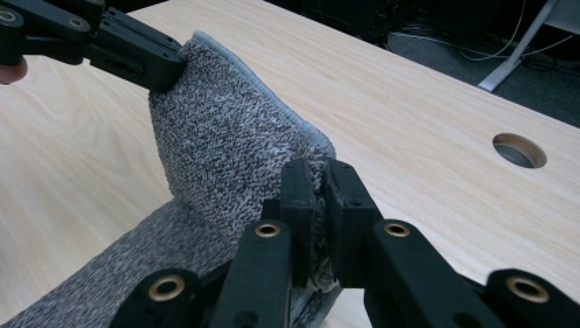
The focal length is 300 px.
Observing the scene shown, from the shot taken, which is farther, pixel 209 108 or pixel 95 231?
pixel 95 231

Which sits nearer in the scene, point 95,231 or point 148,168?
point 95,231

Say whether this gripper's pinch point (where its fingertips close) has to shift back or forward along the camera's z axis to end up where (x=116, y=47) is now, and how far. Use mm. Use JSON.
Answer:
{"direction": "forward", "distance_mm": 25}

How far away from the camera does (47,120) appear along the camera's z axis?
297mm

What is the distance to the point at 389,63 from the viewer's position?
40.1 centimetres

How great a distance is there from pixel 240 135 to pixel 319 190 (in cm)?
3.8

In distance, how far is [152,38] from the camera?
0.146m

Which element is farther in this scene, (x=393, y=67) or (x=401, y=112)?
(x=393, y=67)

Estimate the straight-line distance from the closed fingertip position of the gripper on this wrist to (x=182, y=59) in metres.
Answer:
0.091

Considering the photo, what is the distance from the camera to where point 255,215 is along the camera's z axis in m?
0.104

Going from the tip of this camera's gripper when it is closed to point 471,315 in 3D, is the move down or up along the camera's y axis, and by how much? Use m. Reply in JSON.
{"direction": "down", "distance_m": 0.017}

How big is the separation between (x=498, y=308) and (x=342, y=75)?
13.80 inches

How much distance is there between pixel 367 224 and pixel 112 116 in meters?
0.313

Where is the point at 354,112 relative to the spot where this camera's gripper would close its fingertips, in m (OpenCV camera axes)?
(0.063, -0.063, 0.215)

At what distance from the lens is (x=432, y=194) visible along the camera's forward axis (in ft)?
0.848

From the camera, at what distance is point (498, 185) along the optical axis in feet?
0.886

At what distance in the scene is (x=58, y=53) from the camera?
125 mm

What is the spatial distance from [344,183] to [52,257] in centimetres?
22.6

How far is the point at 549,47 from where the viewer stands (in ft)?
5.354

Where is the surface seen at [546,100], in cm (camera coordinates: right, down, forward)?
(129.0, -31.8, 148.1)

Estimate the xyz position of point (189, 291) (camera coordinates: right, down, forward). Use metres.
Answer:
(-0.019, 0.025, 0.057)

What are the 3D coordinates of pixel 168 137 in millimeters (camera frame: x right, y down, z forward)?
(-59, -13, 144)

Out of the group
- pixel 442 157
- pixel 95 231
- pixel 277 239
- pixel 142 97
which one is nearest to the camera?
pixel 277 239

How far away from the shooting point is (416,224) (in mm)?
238

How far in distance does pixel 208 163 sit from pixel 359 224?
70 millimetres

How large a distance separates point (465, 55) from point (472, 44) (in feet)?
0.256

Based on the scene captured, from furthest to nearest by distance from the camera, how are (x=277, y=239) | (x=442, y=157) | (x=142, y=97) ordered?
(x=142, y=97)
(x=442, y=157)
(x=277, y=239)
